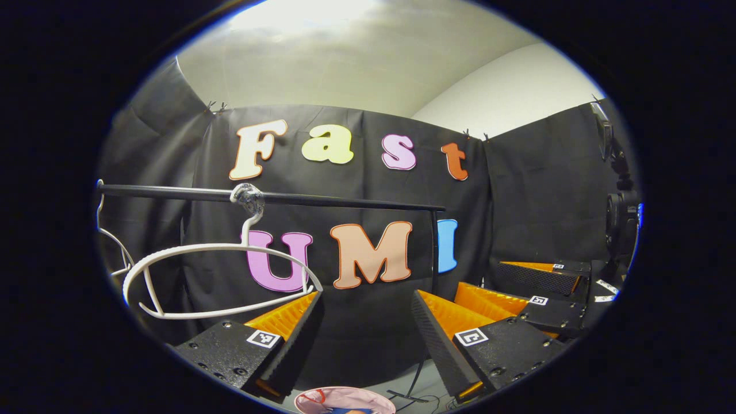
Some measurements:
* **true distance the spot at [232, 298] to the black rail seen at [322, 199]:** 25.4 inches
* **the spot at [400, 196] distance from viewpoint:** 28.4 inches
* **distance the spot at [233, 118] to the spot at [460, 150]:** 48.8 inches
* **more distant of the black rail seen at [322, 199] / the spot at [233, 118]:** the spot at [233, 118]
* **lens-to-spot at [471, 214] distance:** 30.8 inches
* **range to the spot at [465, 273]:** 27.0 inches
